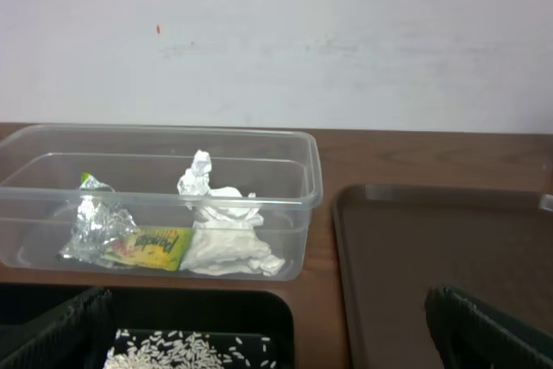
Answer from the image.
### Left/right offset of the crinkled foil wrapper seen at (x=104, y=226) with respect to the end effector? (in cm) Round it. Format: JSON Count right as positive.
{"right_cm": -14}

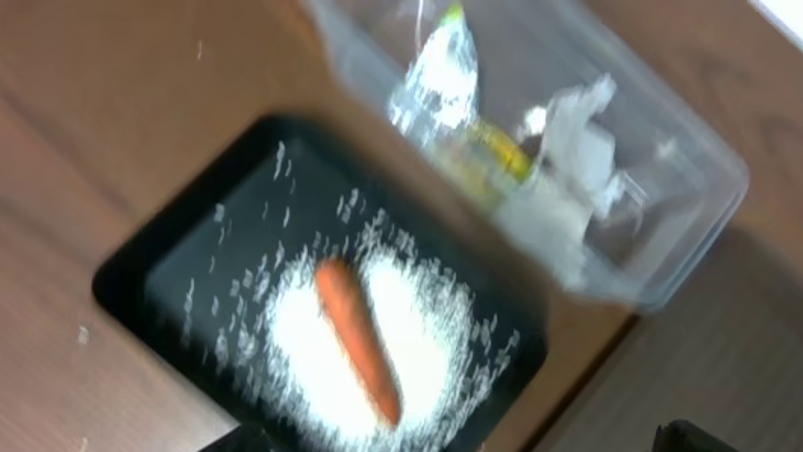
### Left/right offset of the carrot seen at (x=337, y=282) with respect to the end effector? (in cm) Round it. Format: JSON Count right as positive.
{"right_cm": -9}

